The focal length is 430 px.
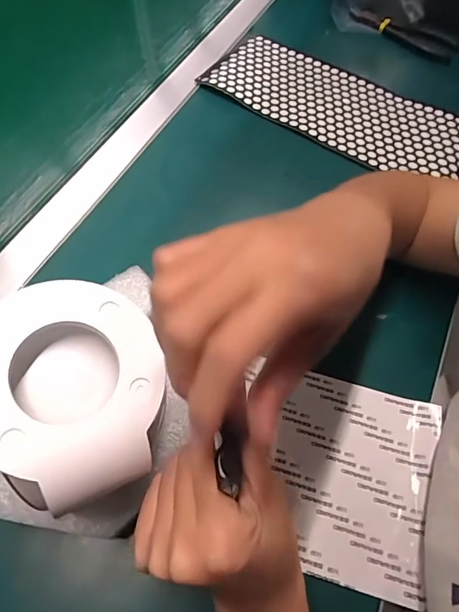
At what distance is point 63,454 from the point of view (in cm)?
18.8

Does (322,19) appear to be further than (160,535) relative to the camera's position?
Yes

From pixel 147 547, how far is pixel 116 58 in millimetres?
1444

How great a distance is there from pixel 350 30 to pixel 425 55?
112 mm

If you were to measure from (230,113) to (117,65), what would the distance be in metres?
1.055

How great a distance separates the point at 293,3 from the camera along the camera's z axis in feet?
2.005

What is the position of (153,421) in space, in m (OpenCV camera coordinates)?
(-0.036, 0.054, 0.205)

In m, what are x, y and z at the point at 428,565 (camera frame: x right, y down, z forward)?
(0.119, 0.156, 0.271)

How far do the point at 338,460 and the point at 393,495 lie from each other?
0.043 meters

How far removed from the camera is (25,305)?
0.670 ft

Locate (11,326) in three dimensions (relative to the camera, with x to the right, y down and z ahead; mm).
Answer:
(-102, 9, 199)

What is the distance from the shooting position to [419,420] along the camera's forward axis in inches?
13.32

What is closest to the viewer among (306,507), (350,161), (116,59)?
(306,507)

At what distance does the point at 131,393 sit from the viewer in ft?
0.676

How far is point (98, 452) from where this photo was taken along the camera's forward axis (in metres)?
0.194

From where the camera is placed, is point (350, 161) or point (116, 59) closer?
point (350, 161)

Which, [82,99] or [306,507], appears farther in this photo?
[82,99]

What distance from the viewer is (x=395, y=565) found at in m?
0.298

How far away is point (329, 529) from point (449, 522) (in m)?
0.076

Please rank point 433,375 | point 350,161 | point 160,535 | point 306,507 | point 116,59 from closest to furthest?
1. point 160,535
2. point 306,507
3. point 433,375
4. point 350,161
5. point 116,59

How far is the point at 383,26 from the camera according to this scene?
1.915 ft

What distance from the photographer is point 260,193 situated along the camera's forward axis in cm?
45.8
